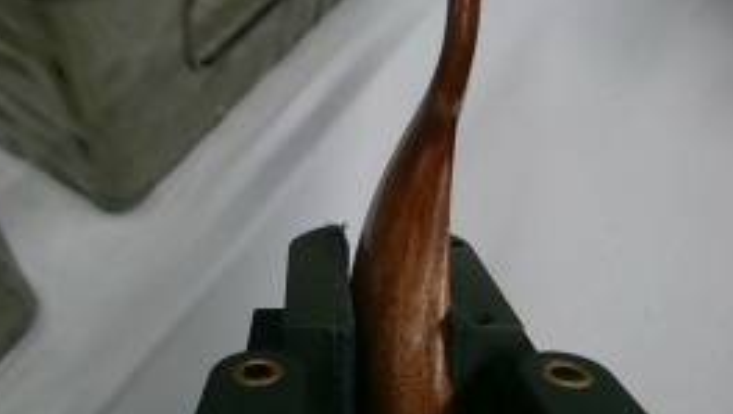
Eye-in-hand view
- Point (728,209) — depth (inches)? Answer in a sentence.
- The camera is separated from point (728,209) by 8.8 inches.
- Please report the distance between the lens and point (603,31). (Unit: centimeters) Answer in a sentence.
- The z-distance from the camera to point (603,31) is 27.4 centimeters.
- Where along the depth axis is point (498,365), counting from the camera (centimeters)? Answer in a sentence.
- Seen from the camera, point (498,365) lies at a depth of 7.7 centimeters.
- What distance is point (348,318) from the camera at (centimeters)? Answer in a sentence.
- Point (348,318) appears at a camera distance of 7.8 centimeters.
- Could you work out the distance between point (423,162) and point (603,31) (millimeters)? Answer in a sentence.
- The direct distance between point (423,162) and point (603,31) works out to 220 millimeters.
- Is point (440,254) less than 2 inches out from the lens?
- No.
